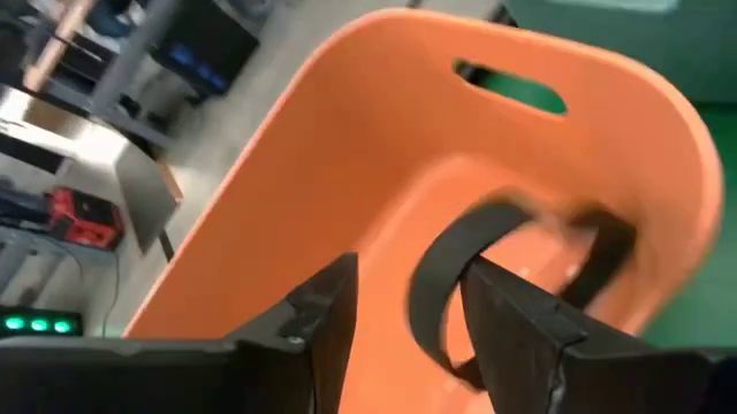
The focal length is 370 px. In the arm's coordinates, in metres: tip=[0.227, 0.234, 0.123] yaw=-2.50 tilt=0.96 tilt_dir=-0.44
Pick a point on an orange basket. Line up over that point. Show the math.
Orange basket: pixel (387, 144)
Spot straight below the gripper: (411, 278)
Offset right in the picture ~ -0.055 m
Offset up in the picture ~ 0.120 m
Picture right, in the arm's axes = (cos(yaw), sin(yaw)) = (cos(-2.50), sin(-2.50)) = (-0.801, -0.598)
Picture up, in the arm's axes = (-sin(yaw), cos(yaw)) = (0.598, -0.801)
Move = offset right * picture right + offset up * picture up = -0.055 * (-0.801, -0.598) + 0.120 * (0.598, -0.801) = (0.116, -0.063) m
New position = tip + move = (0.227, 0.234) + (0.116, -0.063) = (0.343, 0.171) m
Distance to move = sqrt(0.116**2 + (-0.063)**2) = 0.132 m
Already lined up (within 0.02 m)? 0.132 >= 0.02, so no
